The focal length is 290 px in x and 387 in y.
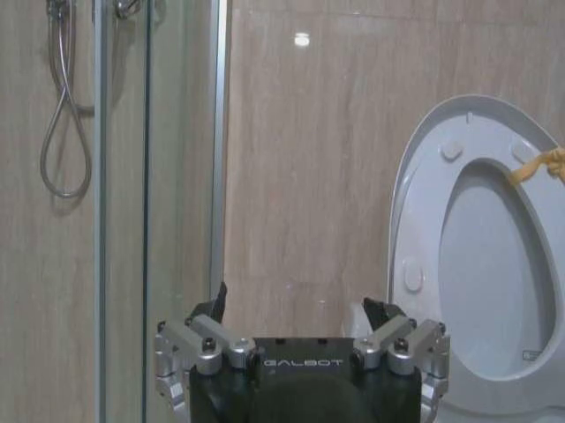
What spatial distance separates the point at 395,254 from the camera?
503 millimetres

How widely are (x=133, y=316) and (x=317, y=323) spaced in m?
0.496

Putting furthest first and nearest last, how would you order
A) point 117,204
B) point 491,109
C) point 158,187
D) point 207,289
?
point 207,289 → point 491,109 → point 158,187 → point 117,204

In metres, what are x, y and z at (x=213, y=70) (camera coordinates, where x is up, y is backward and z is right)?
(0.283, -0.753, -0.184)

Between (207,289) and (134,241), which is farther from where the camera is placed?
(207,289)

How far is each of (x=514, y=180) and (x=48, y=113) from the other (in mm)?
1150

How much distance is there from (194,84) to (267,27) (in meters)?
0.277

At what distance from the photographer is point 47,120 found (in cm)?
81.3

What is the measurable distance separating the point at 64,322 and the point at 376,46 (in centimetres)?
106.5

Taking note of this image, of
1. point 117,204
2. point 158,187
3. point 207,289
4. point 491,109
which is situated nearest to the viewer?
point 117,204

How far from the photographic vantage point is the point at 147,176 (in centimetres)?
44.6

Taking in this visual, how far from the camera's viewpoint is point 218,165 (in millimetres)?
767

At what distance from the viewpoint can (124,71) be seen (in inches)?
16.91

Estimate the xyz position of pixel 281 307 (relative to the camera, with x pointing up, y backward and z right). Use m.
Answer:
(-0.195, -0.796, -0.005)

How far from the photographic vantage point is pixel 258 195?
0.800 metres

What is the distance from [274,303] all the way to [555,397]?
57.5cm

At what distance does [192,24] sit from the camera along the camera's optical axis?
632 millimetres

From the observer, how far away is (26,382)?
0.818m

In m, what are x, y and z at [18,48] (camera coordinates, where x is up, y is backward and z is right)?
(0.349, -0.811, -0.745)

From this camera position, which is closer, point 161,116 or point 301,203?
point 161,116

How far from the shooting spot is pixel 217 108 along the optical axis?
765 millimetres

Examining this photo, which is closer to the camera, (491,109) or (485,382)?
(485,382)

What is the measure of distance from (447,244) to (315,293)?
1.167 feet
